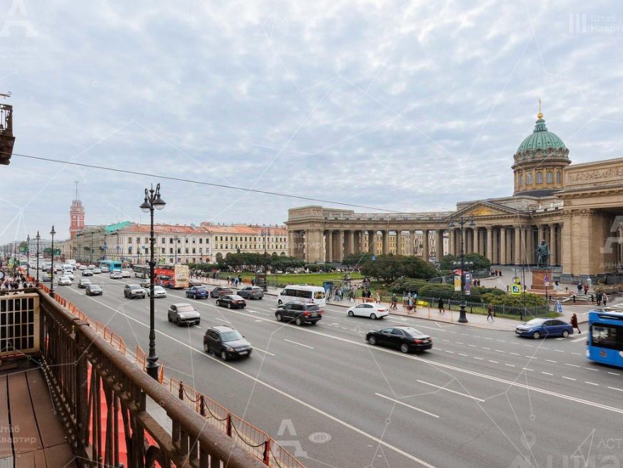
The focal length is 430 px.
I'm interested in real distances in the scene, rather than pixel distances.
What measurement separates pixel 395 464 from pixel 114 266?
77323 millimetres

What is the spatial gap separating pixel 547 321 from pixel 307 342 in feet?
47.1

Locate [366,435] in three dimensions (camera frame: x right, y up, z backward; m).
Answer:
(1.27, -4.71, -9.88)

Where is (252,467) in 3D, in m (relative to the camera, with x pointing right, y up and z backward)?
(-0.22, -0.87, -1.55)

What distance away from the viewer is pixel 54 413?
4356 mm

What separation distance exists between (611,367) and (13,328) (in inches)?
808

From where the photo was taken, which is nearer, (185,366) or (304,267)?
(185,366)

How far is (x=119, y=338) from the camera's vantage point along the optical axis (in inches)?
712

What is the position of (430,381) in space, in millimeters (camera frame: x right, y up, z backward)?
(3995, -4992, -14427)

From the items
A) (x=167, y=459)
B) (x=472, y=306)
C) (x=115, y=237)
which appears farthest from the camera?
(x=115, y=237)

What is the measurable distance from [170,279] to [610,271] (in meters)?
54.6

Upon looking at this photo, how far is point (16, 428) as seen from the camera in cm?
393

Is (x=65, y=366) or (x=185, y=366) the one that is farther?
(x=185, y=366)

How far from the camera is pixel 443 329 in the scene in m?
26.5

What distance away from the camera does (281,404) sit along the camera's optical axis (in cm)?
1186

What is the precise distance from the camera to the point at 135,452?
7.75 ft

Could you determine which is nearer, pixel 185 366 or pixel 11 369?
pixel 11 369

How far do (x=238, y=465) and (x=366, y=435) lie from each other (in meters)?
9.26

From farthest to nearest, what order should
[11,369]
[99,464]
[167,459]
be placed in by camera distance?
[11,369] → [99,464] → [167,459]

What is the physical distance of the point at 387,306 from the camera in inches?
1437

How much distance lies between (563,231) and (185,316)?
4921 cm

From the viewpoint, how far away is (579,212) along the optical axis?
51505 millimetres

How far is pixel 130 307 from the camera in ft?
102
